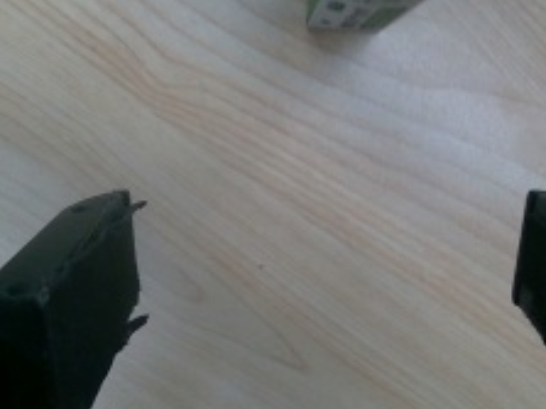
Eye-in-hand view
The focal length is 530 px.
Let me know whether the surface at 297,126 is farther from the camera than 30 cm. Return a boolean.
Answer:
false
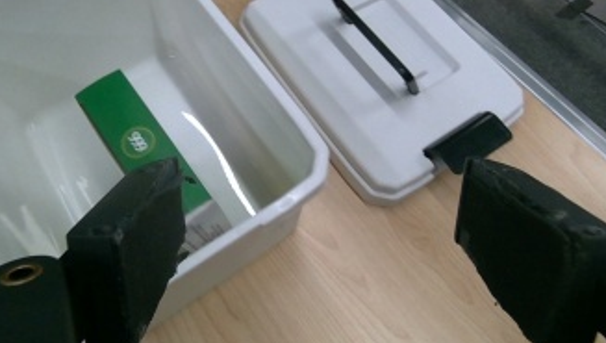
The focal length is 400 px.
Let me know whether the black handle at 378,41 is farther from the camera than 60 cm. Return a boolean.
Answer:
false
